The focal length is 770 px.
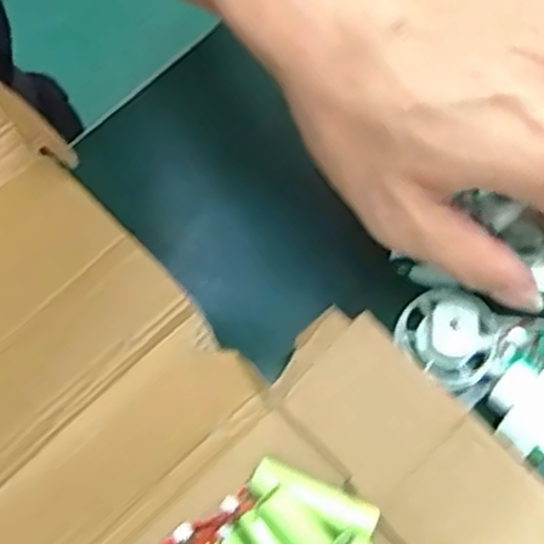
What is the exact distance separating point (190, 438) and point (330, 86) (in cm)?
15.1

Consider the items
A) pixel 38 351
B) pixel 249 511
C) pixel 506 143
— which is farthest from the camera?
pixel 38 351

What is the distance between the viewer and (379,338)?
31.4 cm

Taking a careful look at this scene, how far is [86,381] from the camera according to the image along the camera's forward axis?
31.2cm

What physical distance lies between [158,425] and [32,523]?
62mm

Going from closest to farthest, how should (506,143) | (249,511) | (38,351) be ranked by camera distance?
(506,143) → (249,511) → (38,351)

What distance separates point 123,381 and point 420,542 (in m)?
0.131

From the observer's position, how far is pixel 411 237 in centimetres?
27.1

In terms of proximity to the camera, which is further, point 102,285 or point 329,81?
point 102,285

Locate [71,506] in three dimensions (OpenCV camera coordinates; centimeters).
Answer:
(-8.0, 9.4, 30.6)

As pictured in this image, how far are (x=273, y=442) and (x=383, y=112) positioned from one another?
0.144 metres

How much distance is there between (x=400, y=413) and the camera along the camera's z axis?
309 millimetres

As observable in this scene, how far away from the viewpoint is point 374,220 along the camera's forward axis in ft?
0.895

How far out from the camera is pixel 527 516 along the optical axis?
0.291m

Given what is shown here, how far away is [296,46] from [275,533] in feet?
0.575

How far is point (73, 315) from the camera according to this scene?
324 mm

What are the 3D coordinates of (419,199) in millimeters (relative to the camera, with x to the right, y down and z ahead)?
(49, -24, 264)

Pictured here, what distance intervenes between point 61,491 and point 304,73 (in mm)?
186

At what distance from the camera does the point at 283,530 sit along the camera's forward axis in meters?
0.290

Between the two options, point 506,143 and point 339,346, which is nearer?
point 506,143

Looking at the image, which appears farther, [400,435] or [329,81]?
[400,435]

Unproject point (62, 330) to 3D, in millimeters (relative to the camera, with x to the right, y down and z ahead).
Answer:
(-88, 25, 321)

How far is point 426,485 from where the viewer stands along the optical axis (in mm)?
302
